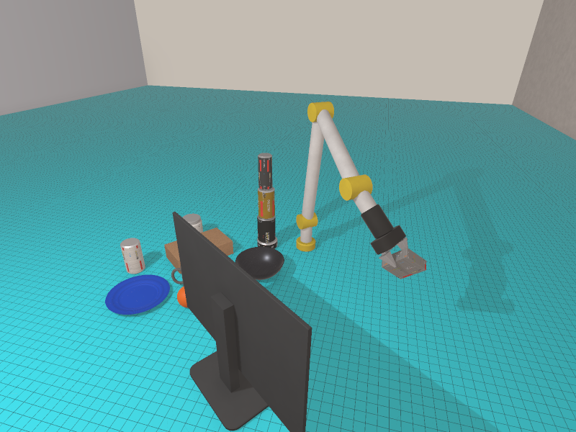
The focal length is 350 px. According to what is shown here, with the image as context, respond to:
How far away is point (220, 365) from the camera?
858mm

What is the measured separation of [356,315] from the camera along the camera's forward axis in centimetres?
111.6

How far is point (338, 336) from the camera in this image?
3.396 feet

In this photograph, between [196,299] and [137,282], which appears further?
[137,282]

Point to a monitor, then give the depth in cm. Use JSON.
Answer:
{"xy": [243, 338], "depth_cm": 75.9}

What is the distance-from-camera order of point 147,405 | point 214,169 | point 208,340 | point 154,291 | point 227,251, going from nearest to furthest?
point 147,405, point 208,340, point 154,291, point 227,251, point 214,169

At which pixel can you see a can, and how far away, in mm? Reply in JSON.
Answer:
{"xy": [265, 171], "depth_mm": 1287}

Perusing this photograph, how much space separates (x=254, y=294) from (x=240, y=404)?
1.164 feet

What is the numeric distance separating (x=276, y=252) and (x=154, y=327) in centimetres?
50.1

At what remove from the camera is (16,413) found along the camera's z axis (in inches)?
32.02

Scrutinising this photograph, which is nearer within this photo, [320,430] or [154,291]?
[320,430]

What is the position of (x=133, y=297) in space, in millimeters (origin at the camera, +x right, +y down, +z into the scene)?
(-521, 276, 1167)

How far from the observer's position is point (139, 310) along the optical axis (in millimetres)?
1100

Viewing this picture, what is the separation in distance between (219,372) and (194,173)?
5.073 ft

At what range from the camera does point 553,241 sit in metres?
1.54

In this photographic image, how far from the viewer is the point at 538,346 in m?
1.01

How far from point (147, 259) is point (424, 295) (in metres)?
1.05

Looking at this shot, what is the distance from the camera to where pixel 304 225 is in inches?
54.13

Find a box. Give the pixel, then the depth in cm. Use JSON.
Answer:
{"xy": [405, 263], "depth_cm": 89.8}

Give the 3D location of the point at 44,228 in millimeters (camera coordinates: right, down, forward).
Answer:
(-1108, 57, 1574)
